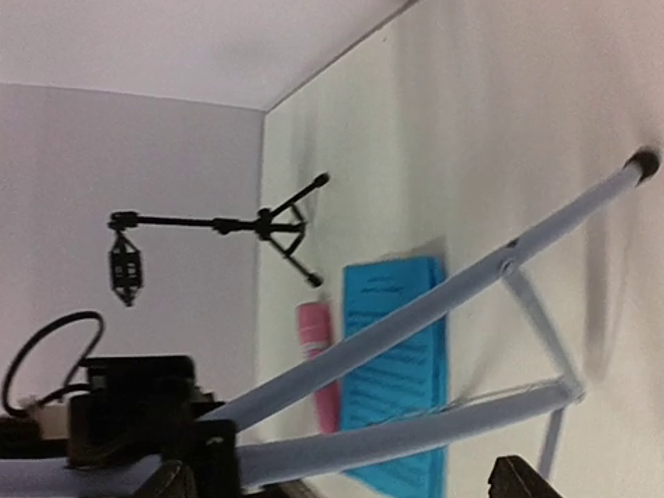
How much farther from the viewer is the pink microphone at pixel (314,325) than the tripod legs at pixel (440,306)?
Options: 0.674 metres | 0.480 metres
0.480 metres
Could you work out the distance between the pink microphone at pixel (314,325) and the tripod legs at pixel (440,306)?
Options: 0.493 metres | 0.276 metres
0.493 metres
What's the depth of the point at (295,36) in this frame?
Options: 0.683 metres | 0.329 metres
0.683 metres
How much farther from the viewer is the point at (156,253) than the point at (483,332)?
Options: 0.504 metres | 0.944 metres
0.504 metres
